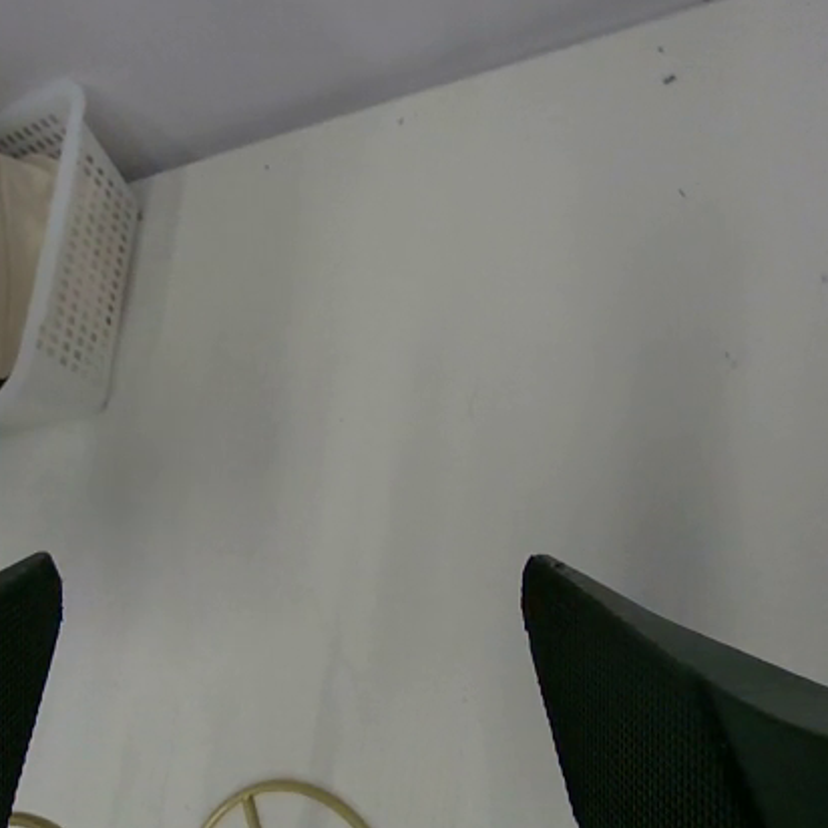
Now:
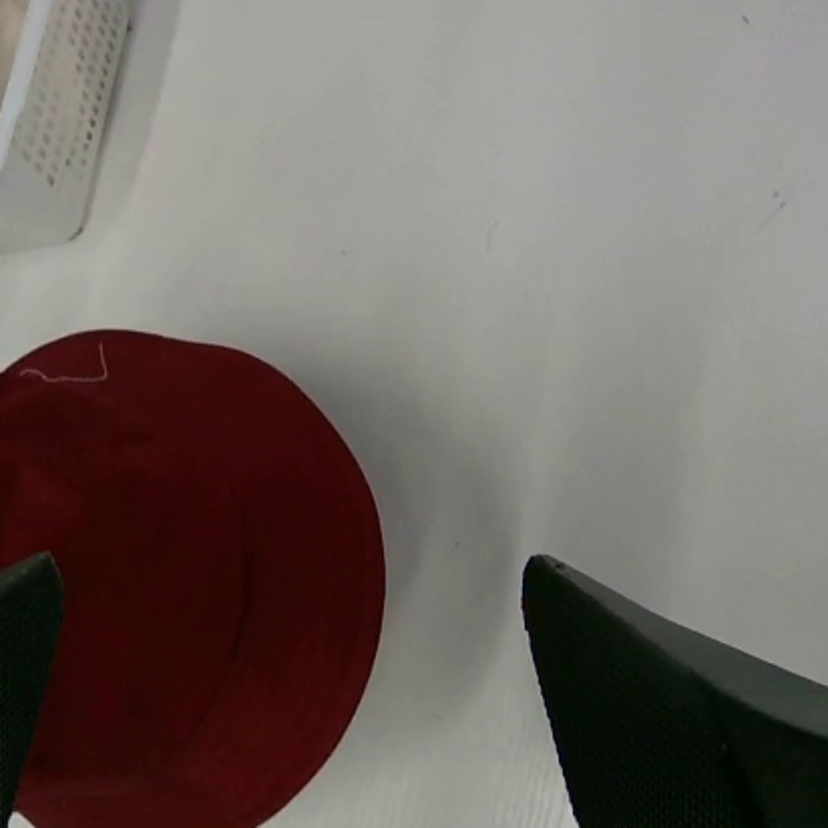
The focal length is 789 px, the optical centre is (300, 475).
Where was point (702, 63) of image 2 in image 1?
[644, 230]
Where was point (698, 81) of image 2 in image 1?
[642, 247]
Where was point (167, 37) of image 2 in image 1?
[172, 223]
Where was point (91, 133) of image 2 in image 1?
[110, 318]
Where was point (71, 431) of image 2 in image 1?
moved
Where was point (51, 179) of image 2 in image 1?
[75, 367]
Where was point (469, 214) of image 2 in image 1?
[450, 377]
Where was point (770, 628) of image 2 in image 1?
hidden
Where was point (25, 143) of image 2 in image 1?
[50, 342]
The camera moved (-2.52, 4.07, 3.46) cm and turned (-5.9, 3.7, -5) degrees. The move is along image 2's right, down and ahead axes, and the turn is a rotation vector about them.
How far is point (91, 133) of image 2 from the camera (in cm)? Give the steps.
Same point in image 1: (110, 318)
Lens distortion: small
Without the rotation = (110, 318) rotated by (5.9, -3.7, 5) degrees = (68, 209)
Shift in y = 209 - 133 = 76 px
Pixels from centre = 209 - 475 = -266 px
Depth = (focal length * move down - pixels from centre * move ahead) / shift = (789 * 4.07 - (-266) * 3.46) / 76 = (3211.23 - (-920.36)) / 76 = 4131.59 / 76 = 54.4 cm
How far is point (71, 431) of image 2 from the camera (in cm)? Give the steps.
Same point in image 1: it moved, so can't triangulate
Depth ~ 22.7 cm
